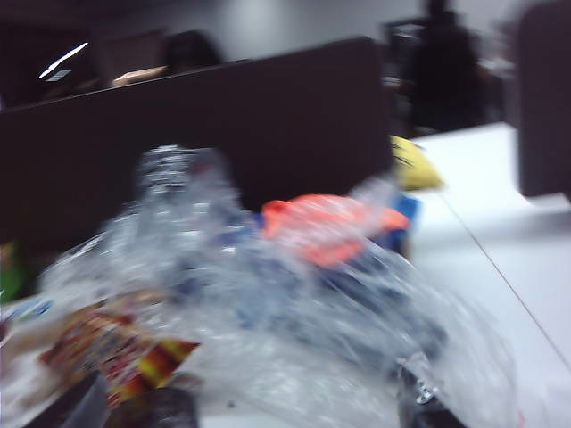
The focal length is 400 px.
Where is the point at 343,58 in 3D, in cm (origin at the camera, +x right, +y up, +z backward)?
(8.6, 25.0, -65.8)

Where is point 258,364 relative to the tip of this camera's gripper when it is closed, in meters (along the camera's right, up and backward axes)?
(-0.029, -0.141, -0.384)

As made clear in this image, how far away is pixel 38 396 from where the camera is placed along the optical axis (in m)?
0.489

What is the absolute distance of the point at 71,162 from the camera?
753mm

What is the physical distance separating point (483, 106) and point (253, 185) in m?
2.271

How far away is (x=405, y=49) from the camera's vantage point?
2.586m

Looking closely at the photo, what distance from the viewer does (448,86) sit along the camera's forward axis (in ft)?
8.338

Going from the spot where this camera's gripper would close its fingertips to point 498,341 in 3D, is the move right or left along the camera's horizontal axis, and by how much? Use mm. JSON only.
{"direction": "right", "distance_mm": 186}

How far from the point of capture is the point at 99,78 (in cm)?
436.4

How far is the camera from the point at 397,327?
42.8cm

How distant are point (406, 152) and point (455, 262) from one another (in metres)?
0.408

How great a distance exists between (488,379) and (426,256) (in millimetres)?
354

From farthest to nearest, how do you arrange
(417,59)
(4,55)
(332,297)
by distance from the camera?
(4,55)
(417,59)
(332,297)

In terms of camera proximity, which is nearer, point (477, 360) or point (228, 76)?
point (477, 360)

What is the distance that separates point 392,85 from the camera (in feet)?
2.223

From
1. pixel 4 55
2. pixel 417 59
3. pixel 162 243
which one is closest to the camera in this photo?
pixel 162 243

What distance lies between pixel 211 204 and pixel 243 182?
0.765 ft

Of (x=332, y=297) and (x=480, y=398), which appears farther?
(x=332, y=297)

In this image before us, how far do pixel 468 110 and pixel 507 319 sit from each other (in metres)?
2.368

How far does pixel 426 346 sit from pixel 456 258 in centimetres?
28.3

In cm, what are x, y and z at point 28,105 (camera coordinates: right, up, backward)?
(-46.9, 19.2, -73.0)

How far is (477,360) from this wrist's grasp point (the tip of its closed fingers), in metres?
0.311

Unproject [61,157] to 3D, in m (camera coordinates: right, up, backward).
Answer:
(-0.422, 0.102, -0.751)

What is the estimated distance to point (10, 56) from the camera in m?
4.138

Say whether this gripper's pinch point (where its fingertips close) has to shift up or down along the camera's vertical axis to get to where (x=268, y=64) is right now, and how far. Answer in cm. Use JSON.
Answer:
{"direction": "up", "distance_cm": 28.0}

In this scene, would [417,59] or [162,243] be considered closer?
[162,243]

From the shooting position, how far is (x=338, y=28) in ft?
12.205
